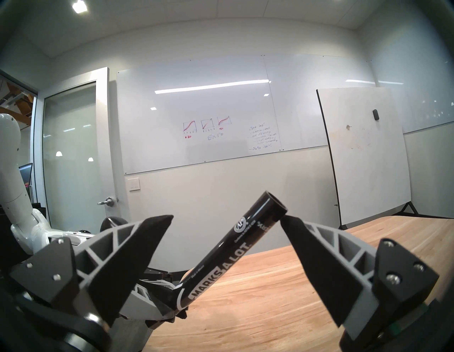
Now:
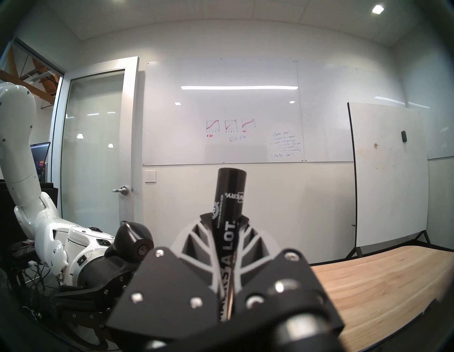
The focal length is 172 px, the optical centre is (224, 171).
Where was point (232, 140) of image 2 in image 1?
[211, 138]
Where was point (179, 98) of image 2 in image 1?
[153, 103]
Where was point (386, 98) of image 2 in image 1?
[356, 80]
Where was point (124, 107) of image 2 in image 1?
[99, 119]
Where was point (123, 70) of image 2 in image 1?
[94, 82]
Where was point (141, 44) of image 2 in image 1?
[109, 54]
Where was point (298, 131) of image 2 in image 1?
[272, 122]
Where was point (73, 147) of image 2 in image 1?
[54, 166]
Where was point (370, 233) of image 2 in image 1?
[352, 210]
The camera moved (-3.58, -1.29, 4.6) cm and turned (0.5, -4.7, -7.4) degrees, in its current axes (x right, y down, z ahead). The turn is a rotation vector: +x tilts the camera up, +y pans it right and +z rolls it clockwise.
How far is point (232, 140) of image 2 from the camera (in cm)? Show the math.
Same point in image 1: (211, 138)
Lens distortion: small
Corrected for the turn = (211, 138) rotated by (-0.5, 4.7, 7.4) degrees = (229, 139)
Parallax in x = 229 - 232 = -3 px, too small to triangulate
Estimated depth: about 184.2 cm
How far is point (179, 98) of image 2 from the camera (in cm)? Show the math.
Same point in image 1: (153, 103)
Lens distortion: small
Corrected for the turn = (153, 103) rotated by (-0.5, 4.7, 7.4) degrees = (178, 99)
Parallax in x = 178 - 179 = -1 px, too small to triangulate
Estimated depth: about 186.5 cm
